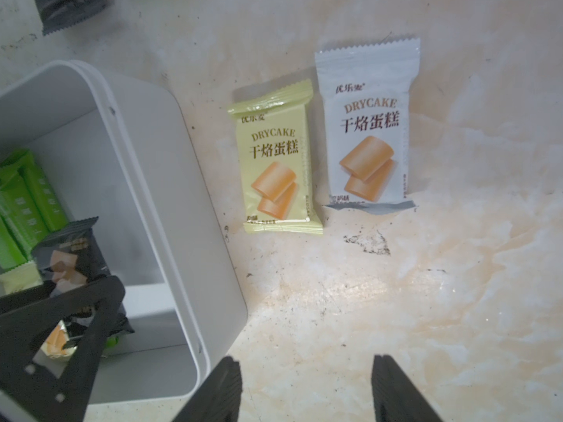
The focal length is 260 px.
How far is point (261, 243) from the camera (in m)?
0.19
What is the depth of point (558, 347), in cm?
15.8
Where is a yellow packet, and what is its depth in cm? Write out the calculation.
Location: (270, 118)
Opposite edges: (240, 162), (309, 157)
Size in the image = sqrt((309 - 240)**2 + (162 - 157)**2) = 69 px
Physical size ~ 4.4 cm
Depth = focal length * physical size / size in the image = 260 * 4.4 / 69 = 16.6 cm
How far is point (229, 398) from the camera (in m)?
0.08
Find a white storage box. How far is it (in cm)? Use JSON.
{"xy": [127, 178], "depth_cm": 13.4}
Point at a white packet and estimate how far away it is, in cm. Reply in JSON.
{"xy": [366, 76], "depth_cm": 14.1}
